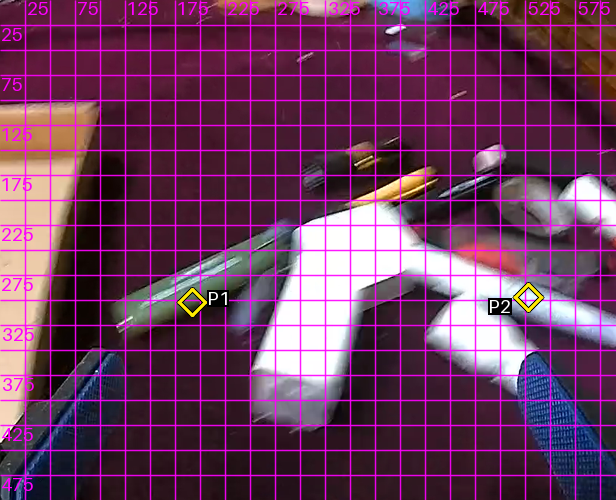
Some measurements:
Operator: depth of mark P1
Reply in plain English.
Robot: Mark P1 sits 19.8cm from the camera.
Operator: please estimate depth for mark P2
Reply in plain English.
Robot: Looking through the camera, mark P2 is about 20.5cm away.
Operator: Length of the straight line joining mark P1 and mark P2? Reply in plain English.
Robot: distance from mark P1 to mark P2 is roughly 15.5cm
